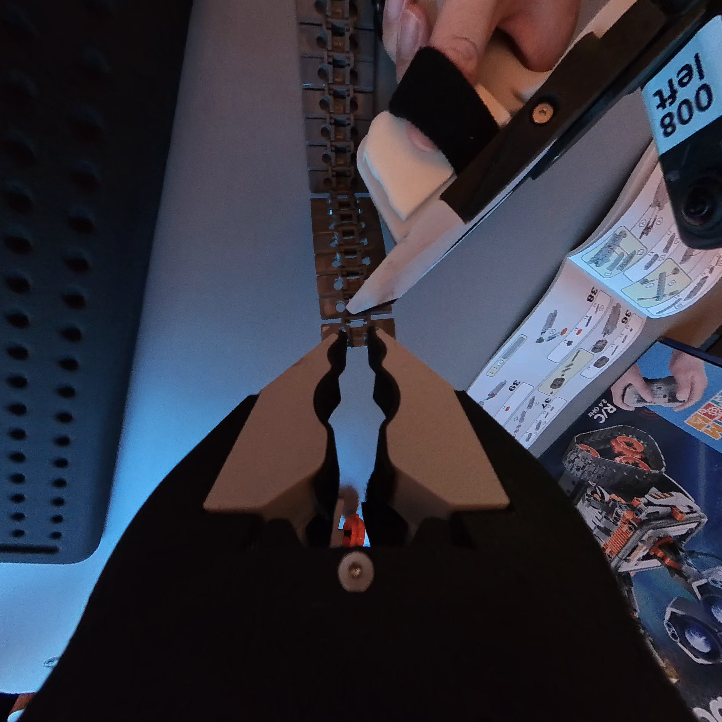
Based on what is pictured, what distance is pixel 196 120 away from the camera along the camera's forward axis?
15.8 centimetres

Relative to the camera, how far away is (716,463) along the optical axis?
0.240 metres

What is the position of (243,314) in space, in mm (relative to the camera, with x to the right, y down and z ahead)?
(-82, -32, 212)

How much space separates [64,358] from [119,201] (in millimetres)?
101

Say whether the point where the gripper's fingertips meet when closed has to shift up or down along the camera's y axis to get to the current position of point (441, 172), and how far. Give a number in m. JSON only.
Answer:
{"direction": "up", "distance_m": 0.063}

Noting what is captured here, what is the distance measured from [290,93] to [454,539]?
0.211m

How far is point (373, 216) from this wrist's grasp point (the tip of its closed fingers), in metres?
0.064

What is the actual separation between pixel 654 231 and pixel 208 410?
0.363m

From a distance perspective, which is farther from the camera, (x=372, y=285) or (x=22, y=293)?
(x=22, y=293)

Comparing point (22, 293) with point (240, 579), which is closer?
point (240, 579)

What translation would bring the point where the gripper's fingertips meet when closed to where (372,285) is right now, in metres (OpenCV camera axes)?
(0.007, -0.022, -0.013)

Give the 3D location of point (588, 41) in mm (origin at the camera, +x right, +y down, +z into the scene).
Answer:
(68, -95, 90)

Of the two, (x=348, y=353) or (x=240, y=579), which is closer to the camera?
(x=240, y=579)

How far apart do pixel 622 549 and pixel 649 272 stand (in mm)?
238

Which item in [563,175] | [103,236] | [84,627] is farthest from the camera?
[563,175]

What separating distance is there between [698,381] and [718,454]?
6.2 centimetres

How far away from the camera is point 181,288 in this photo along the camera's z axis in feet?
0.642

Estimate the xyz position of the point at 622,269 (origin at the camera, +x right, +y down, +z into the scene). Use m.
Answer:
(0.206, -0.072, 0.239)

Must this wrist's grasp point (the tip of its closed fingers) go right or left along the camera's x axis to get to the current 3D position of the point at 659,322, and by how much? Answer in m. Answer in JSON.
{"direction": "right", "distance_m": 0.291}

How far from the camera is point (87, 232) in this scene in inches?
6.13

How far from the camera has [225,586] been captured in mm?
48

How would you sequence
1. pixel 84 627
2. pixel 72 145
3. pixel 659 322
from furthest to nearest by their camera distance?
1. pixel 659 322
2. pixel 72 145
3. pixel 84 627

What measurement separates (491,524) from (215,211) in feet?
0.667

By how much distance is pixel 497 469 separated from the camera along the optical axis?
0.235ft

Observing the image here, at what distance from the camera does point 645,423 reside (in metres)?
0.287

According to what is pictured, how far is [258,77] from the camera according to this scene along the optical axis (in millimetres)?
155

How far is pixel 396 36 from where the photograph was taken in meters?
0.132
